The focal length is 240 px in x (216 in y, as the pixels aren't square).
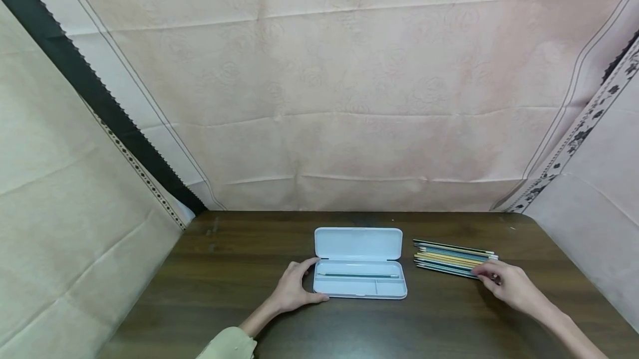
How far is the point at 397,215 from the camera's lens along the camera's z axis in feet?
2.332

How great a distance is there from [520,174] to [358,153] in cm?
38.7

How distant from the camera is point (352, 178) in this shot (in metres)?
0.608

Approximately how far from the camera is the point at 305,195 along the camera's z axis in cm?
69.0

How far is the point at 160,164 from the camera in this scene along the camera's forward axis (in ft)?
1.894

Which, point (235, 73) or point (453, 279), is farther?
point (453, 279)

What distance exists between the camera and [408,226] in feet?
2.184

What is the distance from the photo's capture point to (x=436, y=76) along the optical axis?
1.319ft

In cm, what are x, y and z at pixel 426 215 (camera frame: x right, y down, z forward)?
(31.3, 12.0, 70.7)

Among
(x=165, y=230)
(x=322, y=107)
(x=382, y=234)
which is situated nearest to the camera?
(x=322, y=107)

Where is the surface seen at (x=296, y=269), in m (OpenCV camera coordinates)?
(-0.056, 0.222, 0.526)

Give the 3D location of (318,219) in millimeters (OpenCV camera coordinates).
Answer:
(-10, 132, 706)

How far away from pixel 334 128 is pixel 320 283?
0.384 metres

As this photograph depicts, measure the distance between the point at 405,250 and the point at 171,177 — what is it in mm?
640

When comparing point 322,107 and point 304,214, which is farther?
point 304,214

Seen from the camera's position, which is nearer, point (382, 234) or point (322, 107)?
point (322, 107)

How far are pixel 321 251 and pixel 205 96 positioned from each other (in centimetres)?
44.3

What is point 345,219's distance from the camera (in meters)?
0.707

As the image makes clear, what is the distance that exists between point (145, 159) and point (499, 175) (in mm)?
836

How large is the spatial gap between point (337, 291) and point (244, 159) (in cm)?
39.5

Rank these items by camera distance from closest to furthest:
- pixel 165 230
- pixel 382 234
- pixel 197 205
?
1. pixel 382 234
2. pixel 165 230
3. pixel 197 205

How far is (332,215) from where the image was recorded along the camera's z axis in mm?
722

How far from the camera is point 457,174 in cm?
55.6
